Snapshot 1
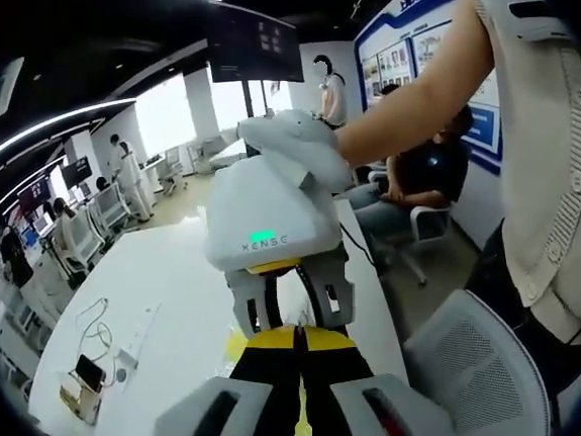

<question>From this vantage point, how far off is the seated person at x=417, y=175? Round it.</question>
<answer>Approximately 0.99 m.</answer>
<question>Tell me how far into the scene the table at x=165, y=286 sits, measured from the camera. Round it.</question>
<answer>Approximately 0.54 m.</answer>
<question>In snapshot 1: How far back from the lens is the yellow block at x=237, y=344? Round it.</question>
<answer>Approximately 0.33 m.</answer>
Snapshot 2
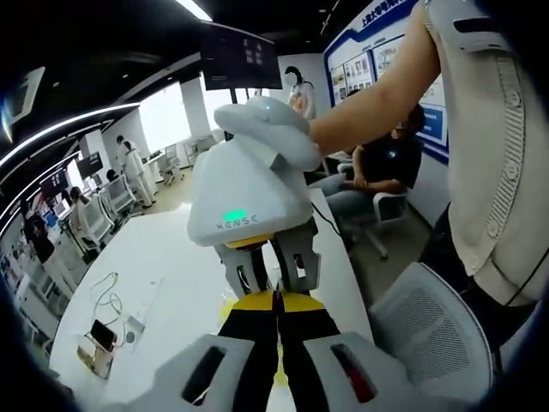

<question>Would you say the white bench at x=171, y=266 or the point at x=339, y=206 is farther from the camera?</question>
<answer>The point at x=339, y=206.</answer>
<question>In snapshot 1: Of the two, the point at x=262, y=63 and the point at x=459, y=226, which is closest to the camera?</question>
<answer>The point at x=262, y=63.</answer>
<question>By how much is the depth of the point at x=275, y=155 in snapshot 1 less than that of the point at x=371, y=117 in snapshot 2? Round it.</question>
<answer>0.10 m.</answer>
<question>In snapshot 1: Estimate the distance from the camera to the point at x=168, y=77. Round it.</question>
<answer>Approximately 3.69 m.</answer>
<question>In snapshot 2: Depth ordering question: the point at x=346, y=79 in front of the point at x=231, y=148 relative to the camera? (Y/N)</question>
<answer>N.</answer>
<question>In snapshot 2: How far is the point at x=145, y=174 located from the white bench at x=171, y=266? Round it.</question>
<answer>Approximately 3.42 m.</answer>
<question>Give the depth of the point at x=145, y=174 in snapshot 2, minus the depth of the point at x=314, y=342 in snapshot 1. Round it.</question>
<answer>2.81 m.</answer>
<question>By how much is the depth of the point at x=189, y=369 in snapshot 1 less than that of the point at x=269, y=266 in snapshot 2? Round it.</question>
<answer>0.17 m.</answer>
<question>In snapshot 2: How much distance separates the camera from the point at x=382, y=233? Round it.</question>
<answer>Approximately 1.43 m.</answer>
